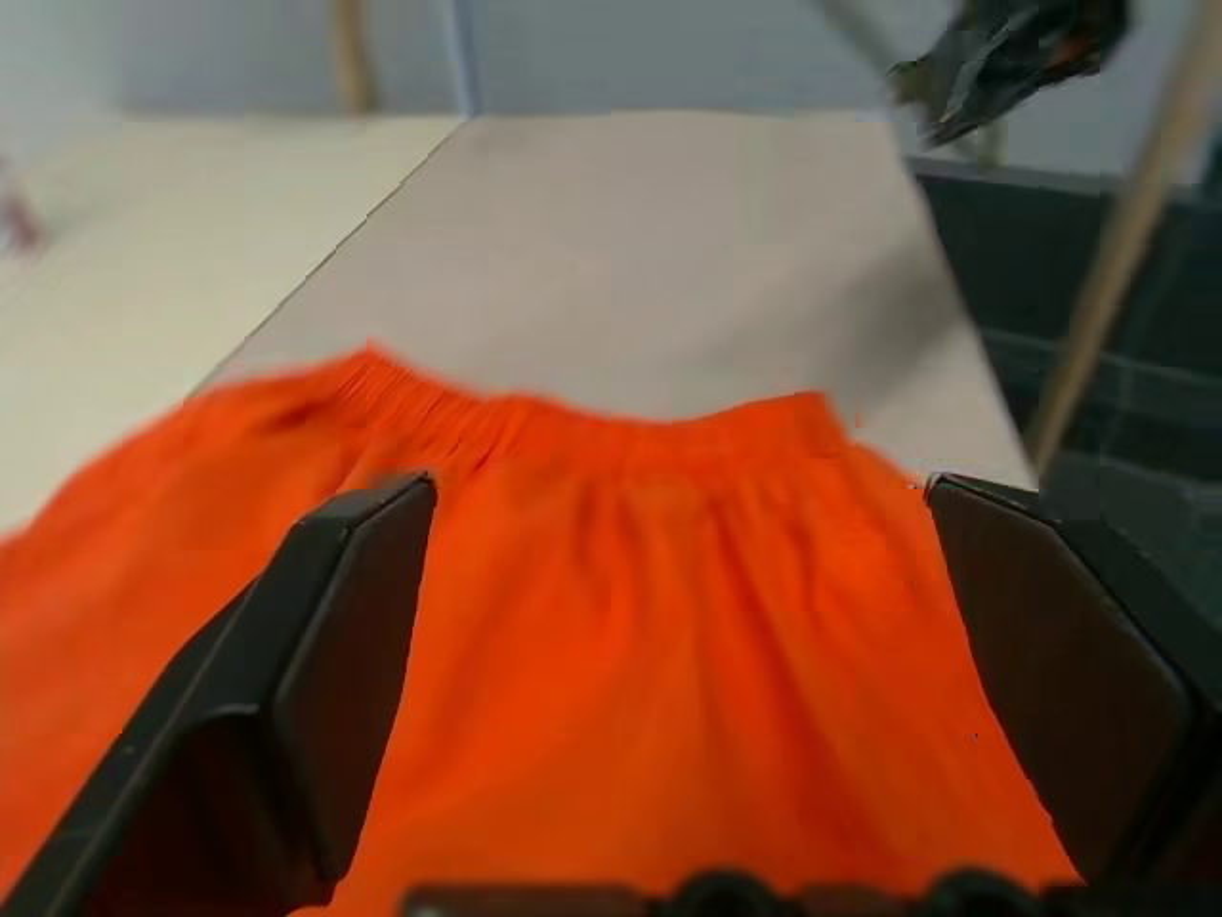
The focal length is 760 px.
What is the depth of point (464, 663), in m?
0.216
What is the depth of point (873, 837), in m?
0.178
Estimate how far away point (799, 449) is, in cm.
28.2
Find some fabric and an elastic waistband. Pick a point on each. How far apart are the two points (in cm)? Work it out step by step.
Fabric: at (690, 648), depth ≈ 22.0 cm
Elastic waistband: at (379, 392), depth ≈ 32.4 cm
Offset across the image ≈ 14.9 cm
Depth offset = 32.4 - 22.0 = 10.4 cm
Distance = √(offset across the image² + depth offset²) = √(14.9² + 10.4²) = 18.2 cm
